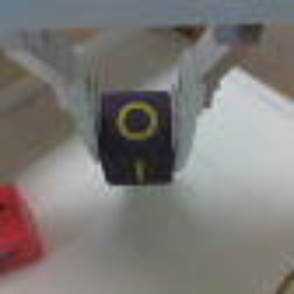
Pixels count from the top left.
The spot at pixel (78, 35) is 2.9 in above the tabletop.
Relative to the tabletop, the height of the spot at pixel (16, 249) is 1.0 in.
